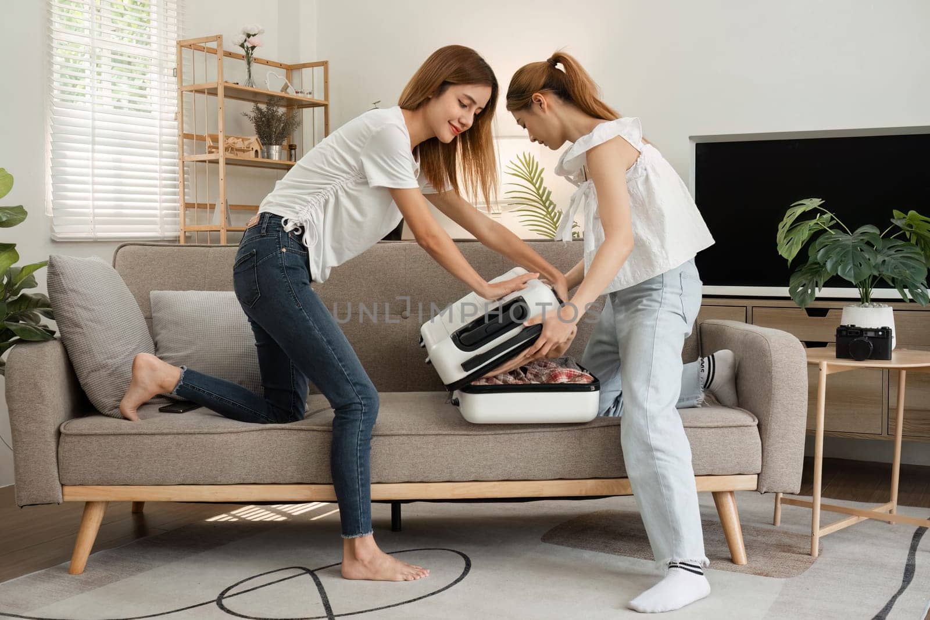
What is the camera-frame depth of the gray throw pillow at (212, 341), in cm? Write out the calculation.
Edge pixels: (153, 340), (255, 340)
Physical span across the view ~ 28.6 cm
Span in the image = 255 - 153 = 102 px
Focal length ~ 860 px
Depth = focal length * physical span / span in the image = 860 * 28.6 / 102 = 241.1 cm
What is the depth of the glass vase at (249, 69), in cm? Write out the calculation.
Edge pixels: (249, 46), (250, 87)
Physical span across the view ~ 19.9 cm
Span in the image = sqrt((250 - 249)**2 + (87 - 46)**2) = 41 px
Depth = focal length * physical span / span in the image = 860 * 19.9 / 41 = 417.4 cm
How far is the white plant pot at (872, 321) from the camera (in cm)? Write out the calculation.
Edge pixels: (842, 310), (896, 336)
Physical span across the view ~ 17.0 cm
Span in the image = sqrt((896 - 842)**2 + (336 - 310)**2) = 60 px
Depth = focal length * physical span / span in the image = 860 * 17.0 / 60 = 243.7 cm
